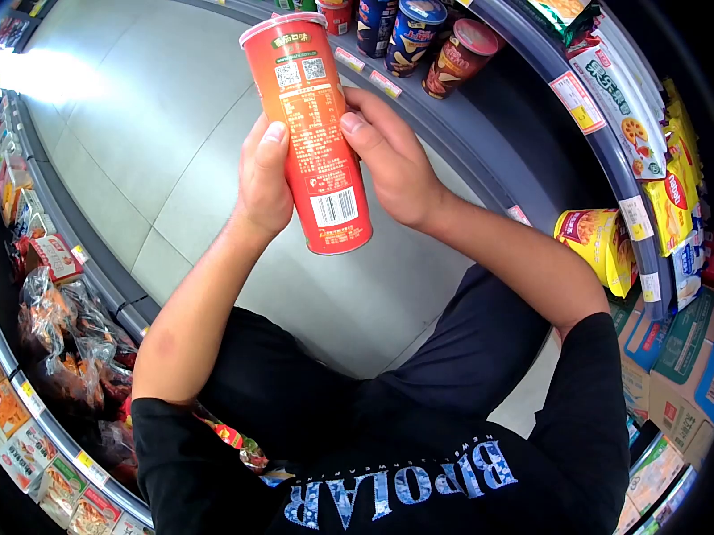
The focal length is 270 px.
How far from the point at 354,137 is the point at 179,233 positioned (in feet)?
2.171

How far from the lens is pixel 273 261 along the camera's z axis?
67.5cm

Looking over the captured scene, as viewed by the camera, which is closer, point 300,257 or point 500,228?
point 500,228

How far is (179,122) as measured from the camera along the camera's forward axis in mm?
585

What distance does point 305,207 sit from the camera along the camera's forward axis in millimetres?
225

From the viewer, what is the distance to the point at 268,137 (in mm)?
177

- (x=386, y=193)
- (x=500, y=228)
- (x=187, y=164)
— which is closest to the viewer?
(x=386, y=193)

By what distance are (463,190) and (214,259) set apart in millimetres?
625

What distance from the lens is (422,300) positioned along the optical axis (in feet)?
2.359

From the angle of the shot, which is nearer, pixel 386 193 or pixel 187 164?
pixel 386 193

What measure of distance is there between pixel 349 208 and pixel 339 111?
8.1cm

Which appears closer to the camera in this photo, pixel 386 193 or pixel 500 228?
pixel 386 193

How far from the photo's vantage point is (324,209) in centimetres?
22.1

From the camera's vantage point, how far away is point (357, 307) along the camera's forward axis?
0.716 metres

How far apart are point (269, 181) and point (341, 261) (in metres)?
0.506

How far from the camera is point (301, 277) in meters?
0.687

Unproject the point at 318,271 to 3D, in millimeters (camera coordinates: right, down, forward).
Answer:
(-97, 9, 688)

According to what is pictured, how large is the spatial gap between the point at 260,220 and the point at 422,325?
0.601 meters

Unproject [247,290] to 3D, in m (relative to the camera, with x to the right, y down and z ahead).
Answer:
(-0.287, 0.061, 0.678)

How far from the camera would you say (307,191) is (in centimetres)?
21.3

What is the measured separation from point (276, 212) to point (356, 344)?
576 mm

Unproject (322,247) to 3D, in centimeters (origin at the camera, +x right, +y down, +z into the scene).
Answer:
(-3.0, -1.8, 24.5)

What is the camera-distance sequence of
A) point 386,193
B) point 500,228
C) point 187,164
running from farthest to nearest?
1. point 187,164
2. point 500,228
3. point 386,193
